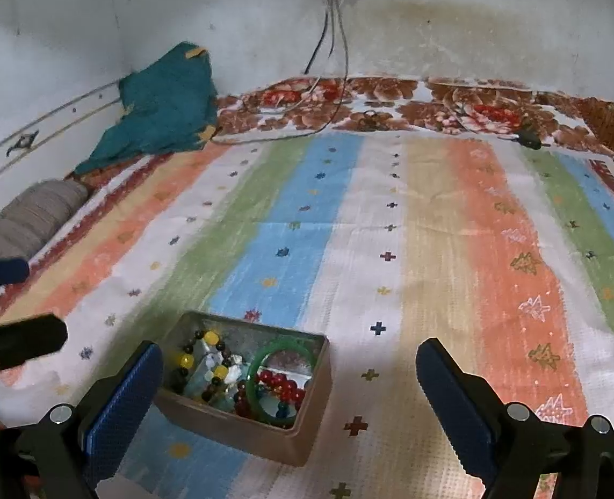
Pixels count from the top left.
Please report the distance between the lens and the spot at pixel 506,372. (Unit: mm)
260
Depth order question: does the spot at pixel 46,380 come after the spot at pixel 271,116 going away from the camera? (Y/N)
N
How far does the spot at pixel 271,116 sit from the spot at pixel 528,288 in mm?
839
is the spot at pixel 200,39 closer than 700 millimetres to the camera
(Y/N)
N
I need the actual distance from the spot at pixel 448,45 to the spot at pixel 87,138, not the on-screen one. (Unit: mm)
1291
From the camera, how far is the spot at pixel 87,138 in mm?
985
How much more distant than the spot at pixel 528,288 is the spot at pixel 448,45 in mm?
492
